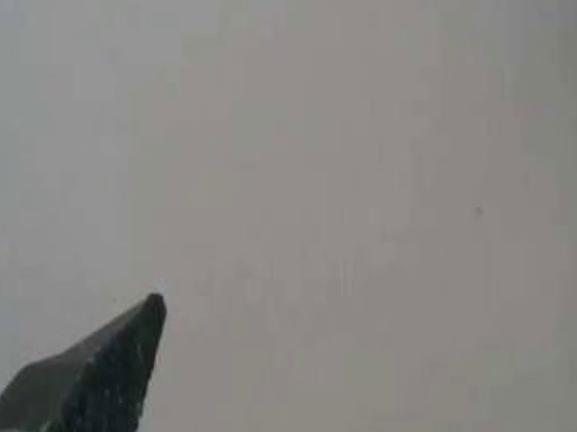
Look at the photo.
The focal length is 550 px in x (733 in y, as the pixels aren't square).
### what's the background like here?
a plain, pale greyish surface

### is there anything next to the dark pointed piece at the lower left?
no, there's only the plain pale surface around it.

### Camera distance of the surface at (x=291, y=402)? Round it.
18 in

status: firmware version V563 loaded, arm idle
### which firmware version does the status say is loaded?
the status says firmware version V563 is loaded.

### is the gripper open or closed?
i can't tell, since only one dark finger tip seems to be in view.

